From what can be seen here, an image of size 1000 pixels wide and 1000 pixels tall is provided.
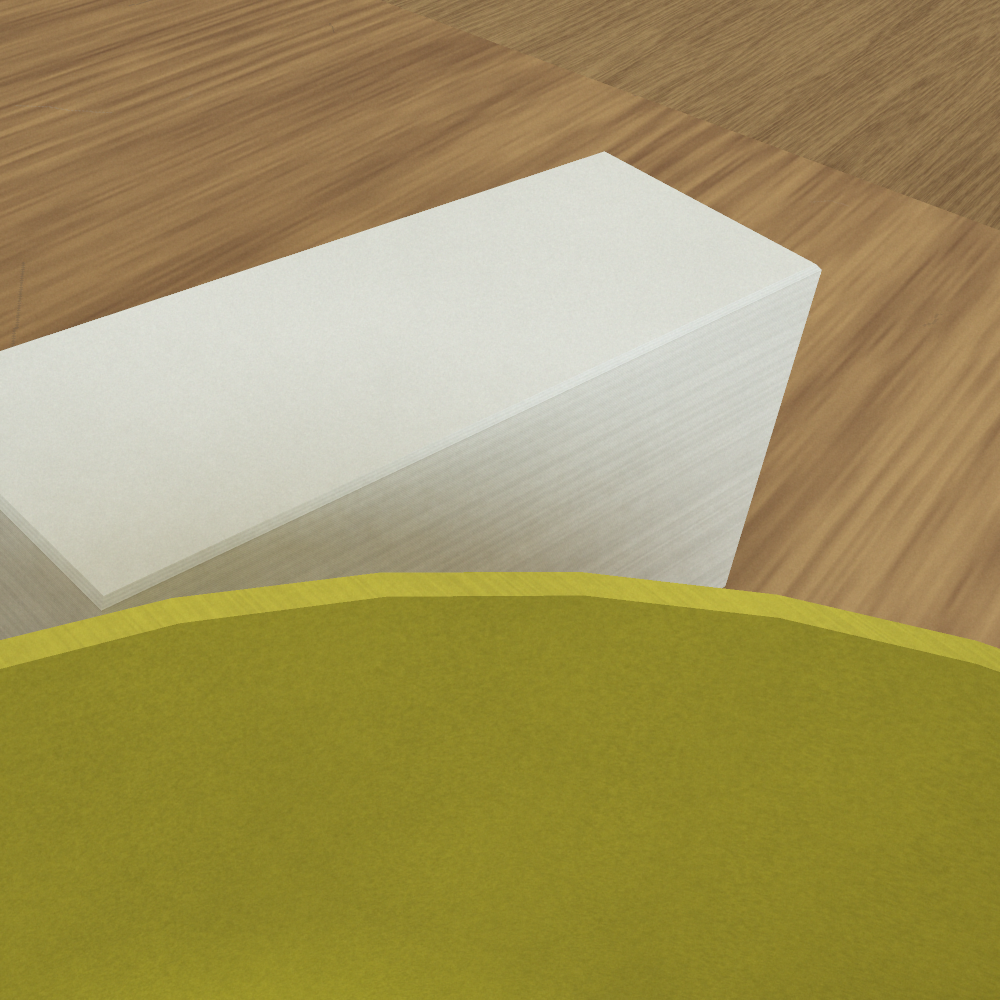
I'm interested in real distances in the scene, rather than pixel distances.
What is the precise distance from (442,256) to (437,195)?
0.196 metres

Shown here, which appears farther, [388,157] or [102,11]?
[102,11]

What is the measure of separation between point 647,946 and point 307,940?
0.036m

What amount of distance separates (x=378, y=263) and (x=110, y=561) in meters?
0.083

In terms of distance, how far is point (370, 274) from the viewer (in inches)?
9.03

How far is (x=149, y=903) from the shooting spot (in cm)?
13.1

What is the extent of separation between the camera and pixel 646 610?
0.121m

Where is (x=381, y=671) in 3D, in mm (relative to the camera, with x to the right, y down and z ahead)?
(-10, 15, 123)

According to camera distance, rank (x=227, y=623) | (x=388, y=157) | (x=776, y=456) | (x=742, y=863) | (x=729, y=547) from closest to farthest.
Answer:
(x=227, y=623), (x=742, y=863), (x=729, y=547), (x=776, y=456), (x=388, y=157)

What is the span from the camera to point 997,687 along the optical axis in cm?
12.1

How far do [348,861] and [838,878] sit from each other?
0.048 m

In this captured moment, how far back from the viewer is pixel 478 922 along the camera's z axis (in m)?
0.147

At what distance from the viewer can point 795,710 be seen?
12.7cm

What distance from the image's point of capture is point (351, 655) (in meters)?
0.120

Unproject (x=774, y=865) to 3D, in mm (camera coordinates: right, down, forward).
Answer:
(27, 36, 139)

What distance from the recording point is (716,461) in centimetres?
26.4

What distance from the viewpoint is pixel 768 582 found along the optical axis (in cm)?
30.5

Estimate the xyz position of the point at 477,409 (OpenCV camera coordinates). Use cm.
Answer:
(-0.3, -1.3, 20.4)

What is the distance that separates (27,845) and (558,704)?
47mm

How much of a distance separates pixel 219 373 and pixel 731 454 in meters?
0.106

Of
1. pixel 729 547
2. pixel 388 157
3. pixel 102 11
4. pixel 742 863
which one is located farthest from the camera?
pixel 102 11

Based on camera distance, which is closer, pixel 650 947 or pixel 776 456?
pixel 650 947
